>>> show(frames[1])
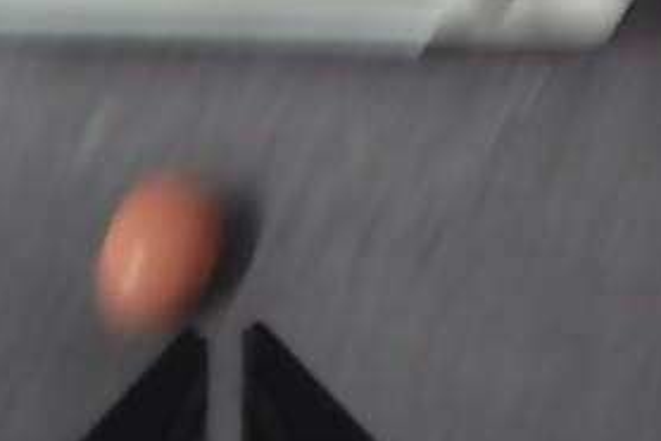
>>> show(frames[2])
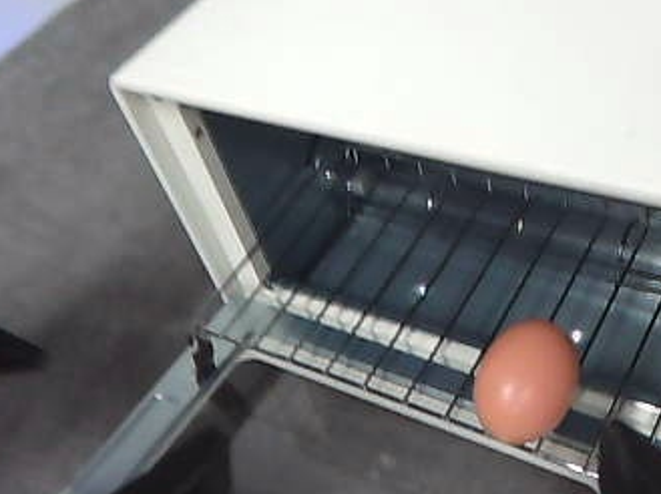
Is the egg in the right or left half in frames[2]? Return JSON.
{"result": "right"}
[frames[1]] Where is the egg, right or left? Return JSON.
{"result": "left"}
